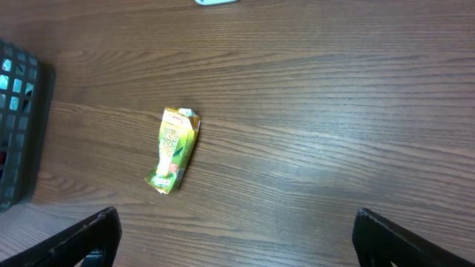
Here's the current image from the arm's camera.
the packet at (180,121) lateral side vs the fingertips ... Left.
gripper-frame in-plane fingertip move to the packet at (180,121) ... 9.0 centimetres to the left, then 7.4 centimetres down.
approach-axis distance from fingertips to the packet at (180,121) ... 28.8 centimetres.
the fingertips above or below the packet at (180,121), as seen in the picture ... Below.
